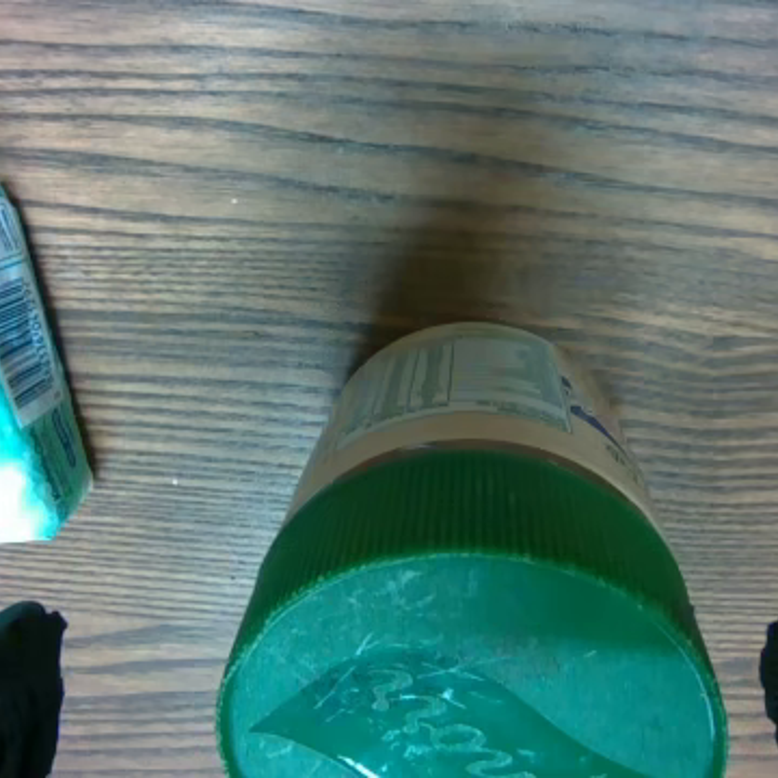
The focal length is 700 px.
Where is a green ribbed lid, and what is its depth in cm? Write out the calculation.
Position in the image: (467, 645)
Opposite edges: (245, 613), (690, 613)
Apparent span = 690 - 245 = 445 px
Real span ~ 5.4 cm
Depth = focal length * real span / apparent span = 700 * 5.4 / 445 = 8.5 cm
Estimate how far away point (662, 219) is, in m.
0.144
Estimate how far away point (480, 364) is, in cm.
12.5
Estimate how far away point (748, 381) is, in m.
0.156
